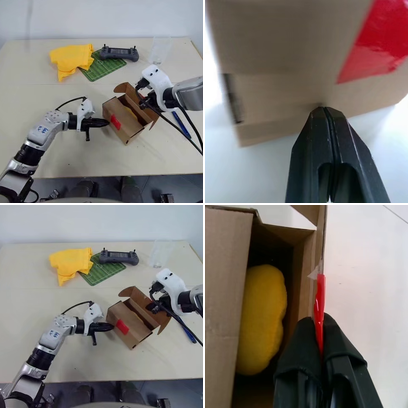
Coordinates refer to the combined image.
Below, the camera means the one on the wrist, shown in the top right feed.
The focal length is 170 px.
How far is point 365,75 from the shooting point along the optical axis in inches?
3.22

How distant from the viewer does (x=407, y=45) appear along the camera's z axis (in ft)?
0.24

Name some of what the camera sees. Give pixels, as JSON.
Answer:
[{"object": "box wall", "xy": [283, 51]}, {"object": "red tape", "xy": [388, 38]}]

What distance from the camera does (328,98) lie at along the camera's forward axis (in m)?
0.09

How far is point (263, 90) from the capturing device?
6.9 centimetres

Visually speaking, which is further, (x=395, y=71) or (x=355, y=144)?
(x=395, y=71)

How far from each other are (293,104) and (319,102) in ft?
0.05

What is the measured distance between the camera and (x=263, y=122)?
3.39 inches

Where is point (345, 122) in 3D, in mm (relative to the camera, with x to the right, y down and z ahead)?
(17, 9, 71)

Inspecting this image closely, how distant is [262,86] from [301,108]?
27mm

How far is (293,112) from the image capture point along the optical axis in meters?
0.09

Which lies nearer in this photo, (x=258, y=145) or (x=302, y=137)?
(x=302, y=137)

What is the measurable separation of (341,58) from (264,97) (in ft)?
0.12

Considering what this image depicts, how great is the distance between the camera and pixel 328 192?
0.212 feet

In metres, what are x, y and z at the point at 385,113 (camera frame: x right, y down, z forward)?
(0.065, 0.010, 0.134)

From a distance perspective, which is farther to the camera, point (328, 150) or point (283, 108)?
point (283, 108)

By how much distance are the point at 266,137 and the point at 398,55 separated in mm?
82

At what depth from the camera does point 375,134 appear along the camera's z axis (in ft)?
0.40
